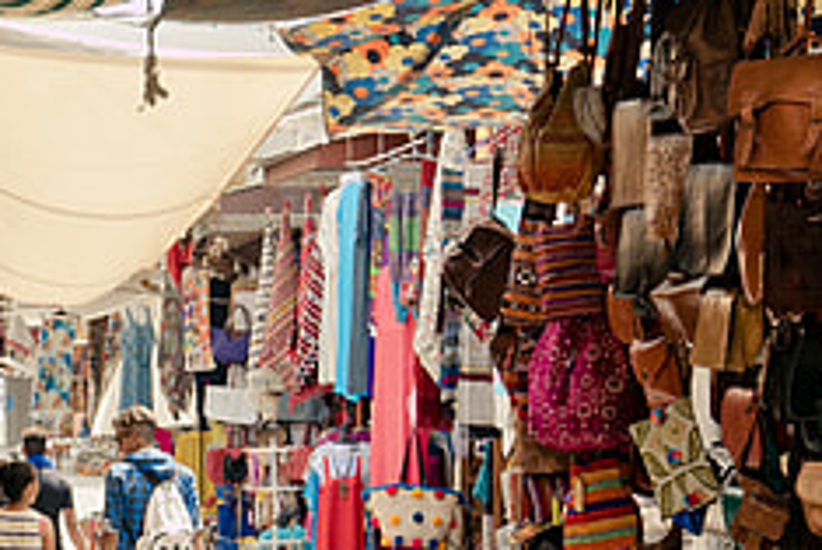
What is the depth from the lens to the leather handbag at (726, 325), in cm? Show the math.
Edge pixels: (726, 289), (726, 372)
Actual span across the view ≈ 22.8 cm
Span in the image = 372 - 289 = 83 px
Focal length ≈ 2360 px
Depth = focal length × actual span / span in the image = 2360 × 22.8 / 83 = 648.3 cm
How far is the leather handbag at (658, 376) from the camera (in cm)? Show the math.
Edge pixels: (642, 340), (671, 403)
Actual span across the view ≈ 21.2 cm
Span in the image = √((671 - 642)² + (403 - 340)²) = 69 px
Depth = focal length × actual span / span in the image = 2360 × 21.2 / 69 = 725.1 cm
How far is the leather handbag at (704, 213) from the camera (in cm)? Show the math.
Edge pixels: (715, 162), (698, 278)
Actual span across the view ≈ 31.9 cm
Span in the image = √((715 - 698)² + (278 - 162)²) = 117 px
Depth = focal length × actual span / span in the image = 2360 × 31.9 / 117 = 643.5 cm
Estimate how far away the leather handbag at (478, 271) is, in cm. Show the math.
Edge pixels: (492, 217), (467, 310)
Actual span across the view ≈ 34.7 cm
Span in the image = √((492 - 467)² + (310 - 217)²) = 96 px
Depth = focal length × actual span / span in the image = 2360 × 34.7 / 96 = 853.0 cm
